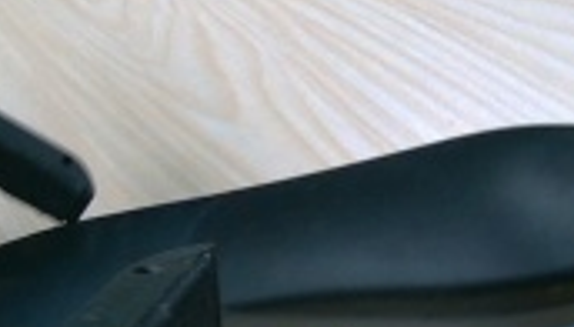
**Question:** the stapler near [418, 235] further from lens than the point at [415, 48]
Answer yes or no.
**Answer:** no

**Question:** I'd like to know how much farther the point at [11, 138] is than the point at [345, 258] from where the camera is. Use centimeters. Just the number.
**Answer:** 8.9

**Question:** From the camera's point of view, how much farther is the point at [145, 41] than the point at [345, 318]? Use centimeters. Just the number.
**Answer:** 22.6

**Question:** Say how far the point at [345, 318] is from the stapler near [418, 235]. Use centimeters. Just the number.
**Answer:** 2.1

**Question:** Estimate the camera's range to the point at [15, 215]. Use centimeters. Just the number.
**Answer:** 31.8

